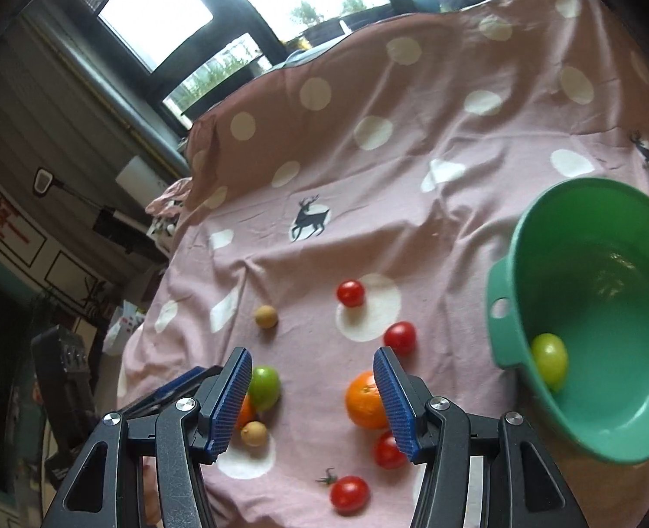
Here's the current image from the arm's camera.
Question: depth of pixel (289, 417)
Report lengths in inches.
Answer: 8.8

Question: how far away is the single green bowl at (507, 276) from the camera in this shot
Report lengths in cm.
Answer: 13.2

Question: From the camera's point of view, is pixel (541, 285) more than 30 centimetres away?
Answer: No

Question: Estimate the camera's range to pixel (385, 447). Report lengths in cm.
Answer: 15.2

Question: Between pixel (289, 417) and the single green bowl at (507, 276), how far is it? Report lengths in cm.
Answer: 22.0

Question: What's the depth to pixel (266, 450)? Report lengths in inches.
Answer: 8.2

